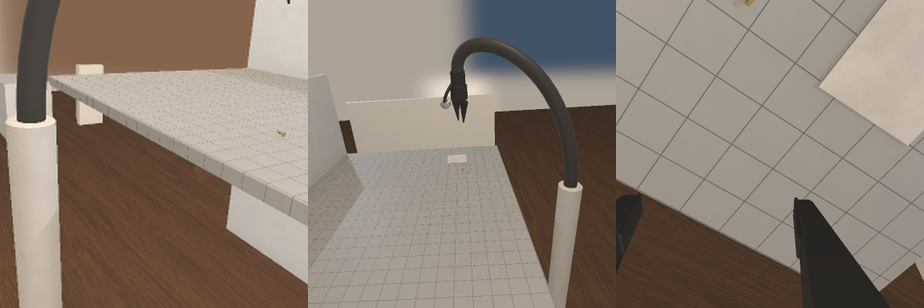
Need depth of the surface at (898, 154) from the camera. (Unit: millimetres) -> 385 mm
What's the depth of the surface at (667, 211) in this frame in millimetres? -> 1447 mm
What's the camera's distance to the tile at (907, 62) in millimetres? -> 335 mm
